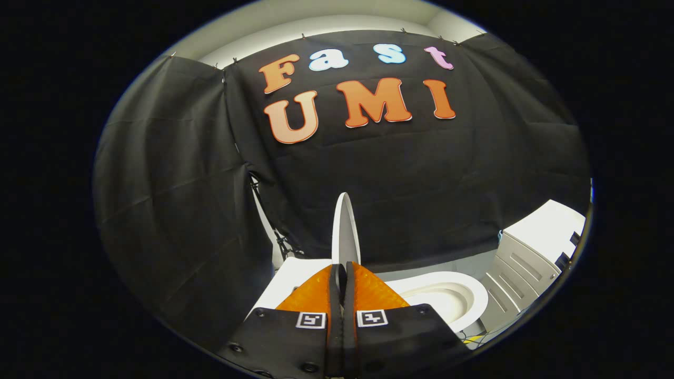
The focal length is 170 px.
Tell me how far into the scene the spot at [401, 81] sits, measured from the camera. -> 79.8 cm
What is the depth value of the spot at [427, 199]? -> 105.0 cm
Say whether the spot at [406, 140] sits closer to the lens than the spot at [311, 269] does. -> no
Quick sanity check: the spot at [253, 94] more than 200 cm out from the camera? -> no
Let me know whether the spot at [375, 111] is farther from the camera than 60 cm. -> yes
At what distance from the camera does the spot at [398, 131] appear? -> 91.5 cm
